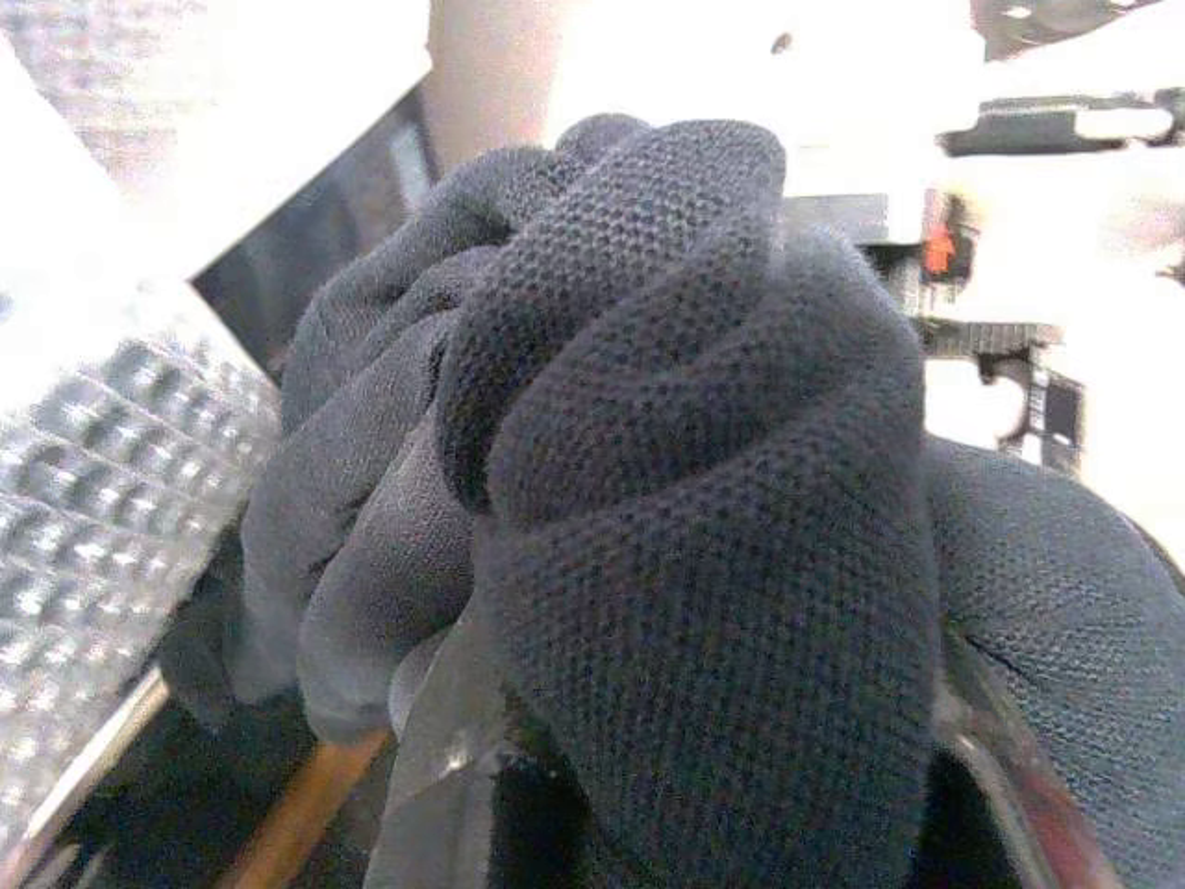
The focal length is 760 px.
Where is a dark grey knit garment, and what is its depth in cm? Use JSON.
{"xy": [680, 393], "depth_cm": 5.3}
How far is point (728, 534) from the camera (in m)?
0.052
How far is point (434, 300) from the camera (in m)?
0.097
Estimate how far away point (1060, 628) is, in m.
0.078
